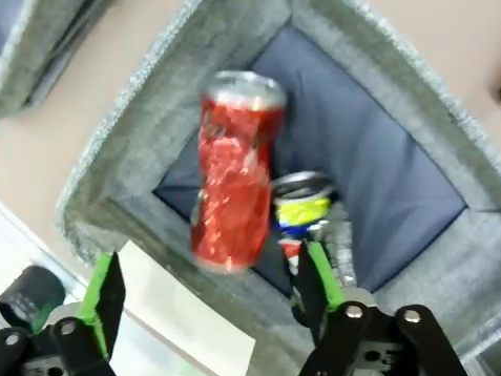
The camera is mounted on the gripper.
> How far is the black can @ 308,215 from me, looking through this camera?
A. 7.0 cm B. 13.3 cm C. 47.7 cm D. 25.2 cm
D. 25.2 cm
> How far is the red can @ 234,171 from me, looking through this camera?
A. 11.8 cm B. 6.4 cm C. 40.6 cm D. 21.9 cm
D. 21.9 cm
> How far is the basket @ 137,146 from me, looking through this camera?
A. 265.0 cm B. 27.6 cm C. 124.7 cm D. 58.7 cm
B. 27.6 cm
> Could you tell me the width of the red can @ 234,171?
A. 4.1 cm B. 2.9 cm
A. 4.1 cm
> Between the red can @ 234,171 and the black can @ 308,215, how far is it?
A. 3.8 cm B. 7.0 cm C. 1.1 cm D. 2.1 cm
B. 7.0 cm
